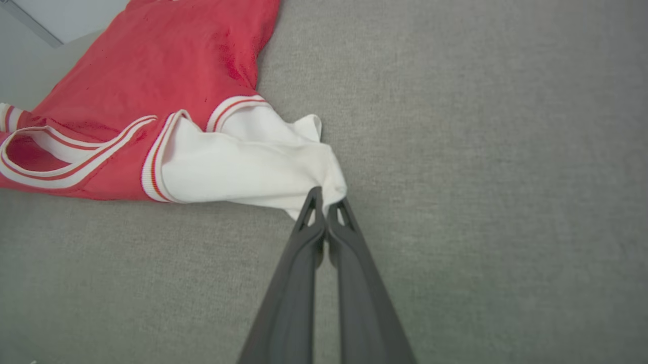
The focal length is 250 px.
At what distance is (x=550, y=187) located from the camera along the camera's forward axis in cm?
13.5

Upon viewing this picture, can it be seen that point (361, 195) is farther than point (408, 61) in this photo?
No

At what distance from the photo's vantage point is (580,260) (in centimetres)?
11.9

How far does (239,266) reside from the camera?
0.523ft

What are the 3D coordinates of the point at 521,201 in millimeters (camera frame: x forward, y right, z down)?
(136, 111, 13)

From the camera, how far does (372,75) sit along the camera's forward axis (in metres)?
0.194

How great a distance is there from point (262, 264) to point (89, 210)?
17.7cm

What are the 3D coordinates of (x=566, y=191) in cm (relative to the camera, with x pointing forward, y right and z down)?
(13.2, 13.6, 0.7)

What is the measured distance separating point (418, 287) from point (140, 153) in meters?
0.206

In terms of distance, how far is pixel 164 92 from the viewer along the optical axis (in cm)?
23.9

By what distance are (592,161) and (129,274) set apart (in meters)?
0.312

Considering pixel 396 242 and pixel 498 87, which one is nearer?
pixel 396 242

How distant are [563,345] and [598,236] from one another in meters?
0.058

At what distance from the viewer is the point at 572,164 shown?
0.137 metres

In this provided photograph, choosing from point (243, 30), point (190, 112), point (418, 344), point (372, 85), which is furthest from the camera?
point (243, 30)

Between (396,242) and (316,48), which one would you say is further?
(316,48)

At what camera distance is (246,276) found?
156 millimetres

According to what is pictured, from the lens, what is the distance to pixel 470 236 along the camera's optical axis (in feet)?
0.443

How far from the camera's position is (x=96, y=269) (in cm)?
18.6

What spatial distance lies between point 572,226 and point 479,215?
0.046 m

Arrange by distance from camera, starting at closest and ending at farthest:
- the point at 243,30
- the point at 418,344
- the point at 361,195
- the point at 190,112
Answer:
1. the point at 418,344
2. the point at 361,195
3. the point at 190,112
4. the point at 243,30

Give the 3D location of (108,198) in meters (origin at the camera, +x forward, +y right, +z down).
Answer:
(0.197, -0.175, 0.016)

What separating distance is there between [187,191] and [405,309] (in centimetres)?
14.9
